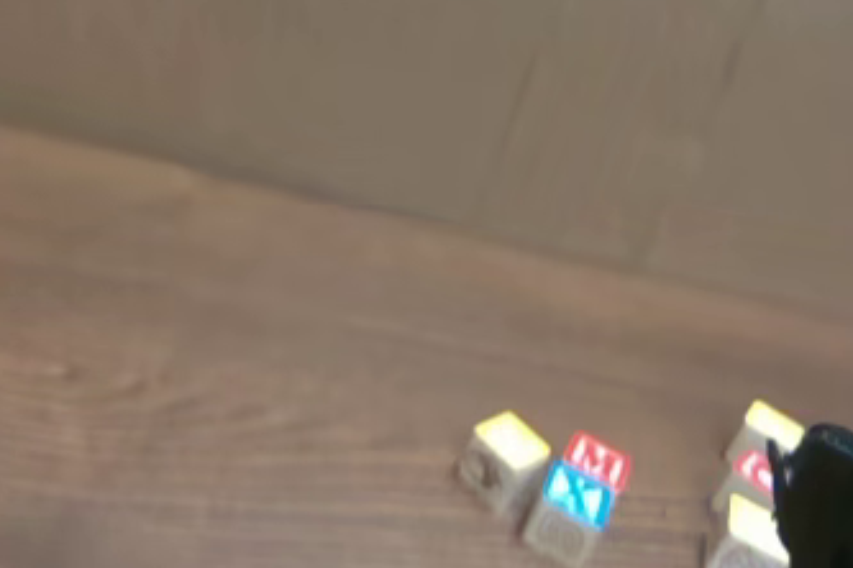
The distance separating the red-edged block at pixel (598, 459) from the fingertips is 14.4 inches.
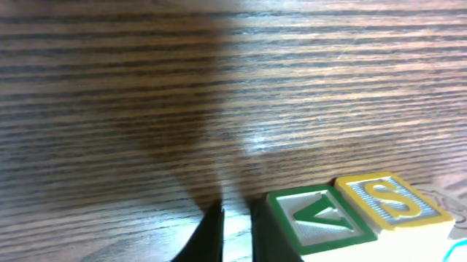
The distance separating the green-edged block at pixel (326, 232) from the fingertips is 1.4 inches.
